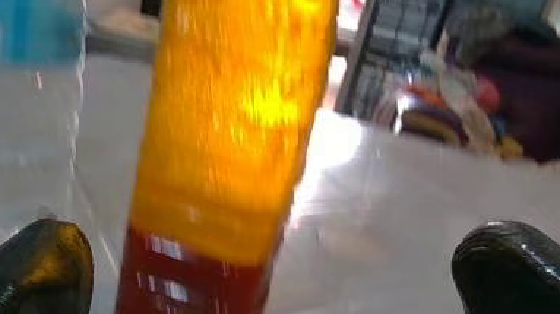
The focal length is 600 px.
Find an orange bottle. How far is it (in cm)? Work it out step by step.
Position in the image: (224, 123)
Opposite edges: (146, 114), (309, 139)
Size in the image = √((309 − 146)² + (139 − 114)²) = 165 px
Actual size ≈ 5.5 cm
Distance from the camera = focal length × actual size / size in the image = 600 × 5.5 / 165 = 20.0 cm
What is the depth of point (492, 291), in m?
0.09
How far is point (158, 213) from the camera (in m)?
0.20
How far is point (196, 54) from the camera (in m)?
0.18
